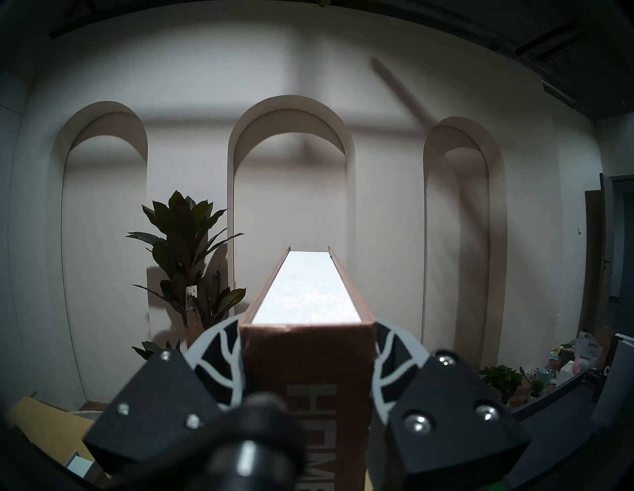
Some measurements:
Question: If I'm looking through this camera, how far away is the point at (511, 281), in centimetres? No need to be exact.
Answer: 173

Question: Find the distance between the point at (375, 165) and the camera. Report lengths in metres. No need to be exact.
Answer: 1.54

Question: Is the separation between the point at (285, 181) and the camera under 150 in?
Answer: Yes.

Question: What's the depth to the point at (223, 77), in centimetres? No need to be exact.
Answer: 138

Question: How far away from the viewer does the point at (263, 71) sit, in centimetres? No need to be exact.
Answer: 142

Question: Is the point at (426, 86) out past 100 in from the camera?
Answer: No.

